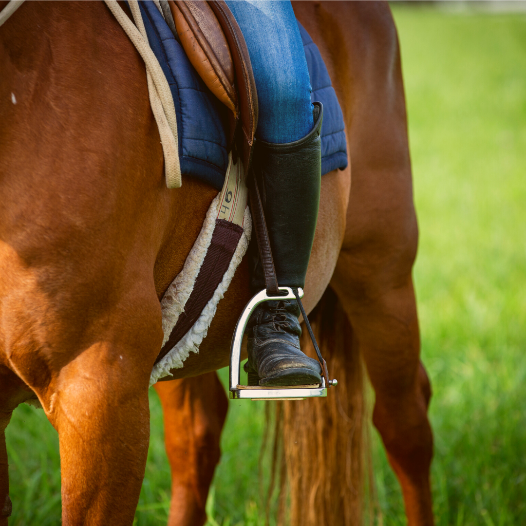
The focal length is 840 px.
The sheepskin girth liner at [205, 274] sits 1.2m from the camera.
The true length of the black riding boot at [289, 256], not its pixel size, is 0.4m.
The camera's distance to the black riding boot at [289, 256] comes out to 1.3m.
